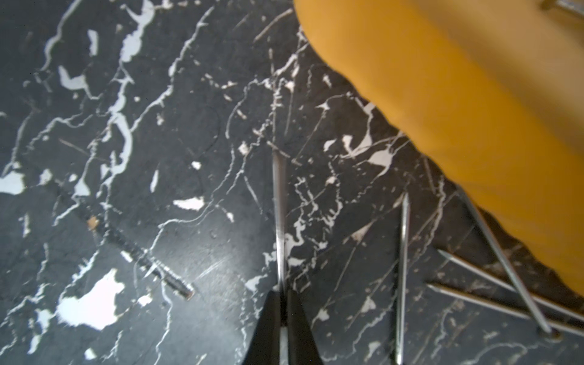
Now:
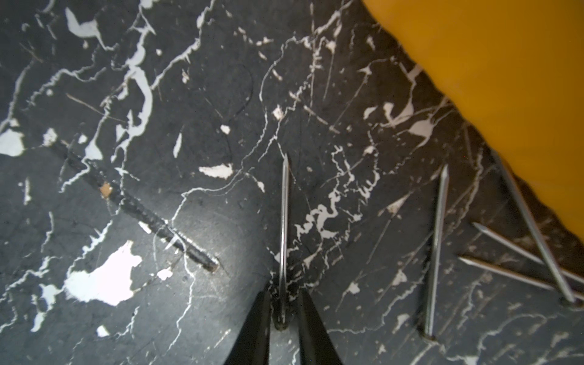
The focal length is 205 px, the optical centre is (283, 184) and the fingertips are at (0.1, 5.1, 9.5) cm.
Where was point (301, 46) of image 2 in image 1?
[262, 87]
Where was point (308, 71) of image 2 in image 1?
[269, 109]
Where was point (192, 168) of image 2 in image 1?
[168, 202]
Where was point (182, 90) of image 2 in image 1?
[158, 131]
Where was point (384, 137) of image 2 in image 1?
[344, 168]
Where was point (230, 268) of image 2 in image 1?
[204, 295]
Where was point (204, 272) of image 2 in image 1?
[180, 298]
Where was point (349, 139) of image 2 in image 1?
[311, 170]
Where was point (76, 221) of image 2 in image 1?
[67, 252]
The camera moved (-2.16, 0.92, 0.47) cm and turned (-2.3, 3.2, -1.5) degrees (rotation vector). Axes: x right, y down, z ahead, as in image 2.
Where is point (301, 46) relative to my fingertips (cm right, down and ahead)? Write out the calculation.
In image 1: (262, 87)
Lens distortion: small
With the camera's turn undone = (262, 87) rotated by (2.3, -3.2, 1.5) degrees = (253, 75)
Shift in x = 253 - 301 = -48 px
Pixels from centre = 253 - 283 = -30 px
Depth = (focal length * move right - pixels from centre * move ahead) / shift = (205 * (-2.16) - (-30) * 0.47) / (-48) = (-442.8 - (-14.1)) / (-48) = -428.7 / (-48) = 8.9 cm
Right of the camera ~ 0.8 cm
Down from the camera ~ -5.6 cm
Offset = (right, down, depth) - fingertips = (0.8, -5.6, 8.9) - (0.1, 5.1, 9.5) = (0.7, -10.7, -0.6) cm
Between the fingers? no
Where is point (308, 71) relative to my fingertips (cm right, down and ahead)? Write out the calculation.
In image 1: (269, 109)
Lens distortion: small
With the camera's turn undone = (269, 109) rotated by (2.3, -3.2, 1.5) degrees = (259, 99)
Shift in x = 259 - 308 = -49 px
Pixels from centre = 259 - 283 = -24 px
Depth = (focal length * move right - pixels from centre * move ahead) / shift = (205 * (-2.16) - (-24) * 0.47) / (-49) = (-442.8 - (-11.28)) / (-49) = -431.52 / (-49) = 8.8 cm
Right of the camera ~ 1.1 cm
Down from the camera ~ -4.5 cm
Offset = (right, down, depth) - fingertips = (1.1, -4.5, 8.8) - (0.1, 5.1, 9.5) = (1.0, -9.6, -0.7) cm
Between the fingers? no
